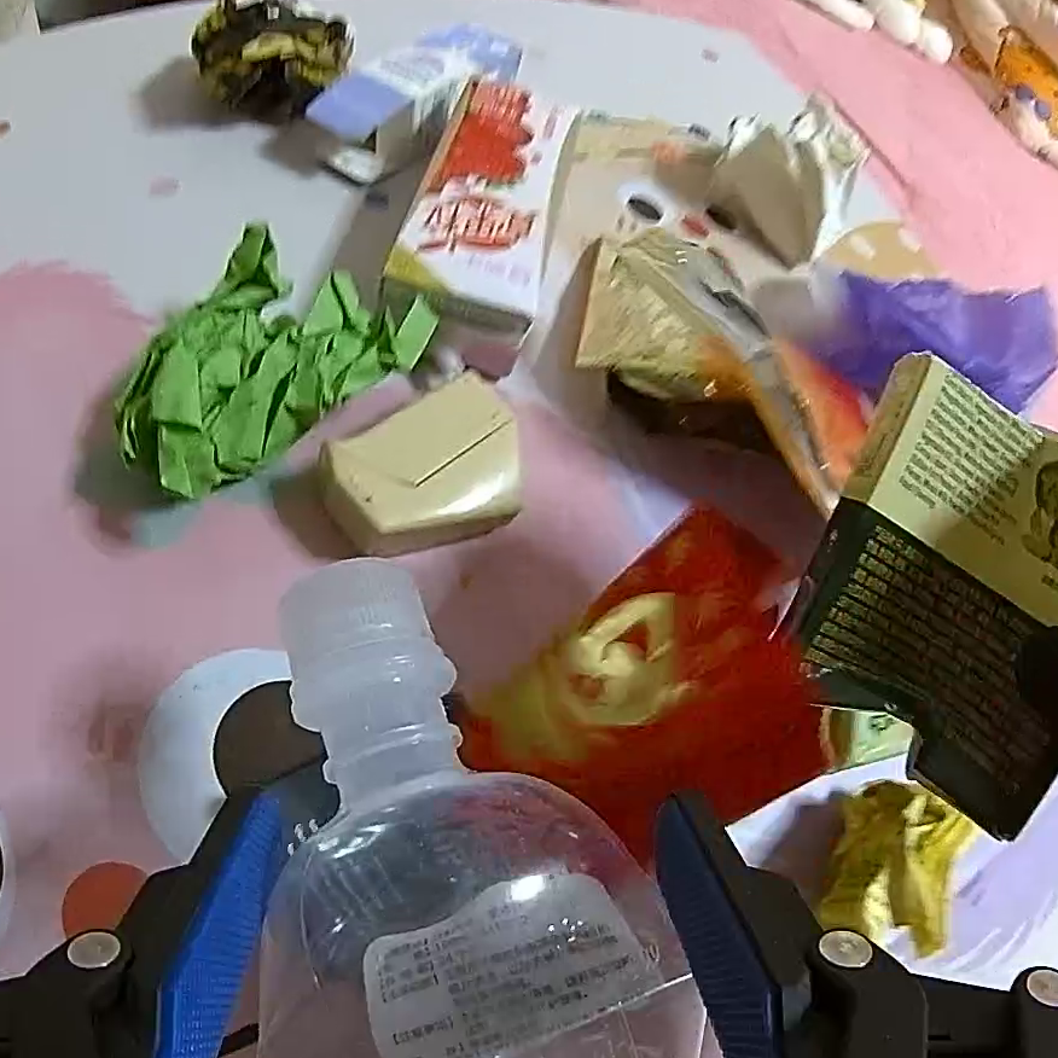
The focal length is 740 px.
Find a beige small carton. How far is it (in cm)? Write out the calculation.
Location: (423, 471)
Endpoints: (337, 523), (517, 430)
Size in pixels = √((517 − 337)² + (523 − 430)²) = 203 px
Physical size ≈ 5.9 cm
Distance = focal length × physical size ÷ size in pixels = 740 × 5.9 ÷ 203 = 21.5 cm
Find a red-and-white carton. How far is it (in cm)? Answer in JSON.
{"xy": [483, 205], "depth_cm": 21.8}
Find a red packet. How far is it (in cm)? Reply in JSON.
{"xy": [664, 689], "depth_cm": 16.1}
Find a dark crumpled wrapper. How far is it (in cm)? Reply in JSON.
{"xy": [266, 48], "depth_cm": 22.6}
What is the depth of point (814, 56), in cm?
70.7
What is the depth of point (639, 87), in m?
0.335
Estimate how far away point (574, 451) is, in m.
0.242
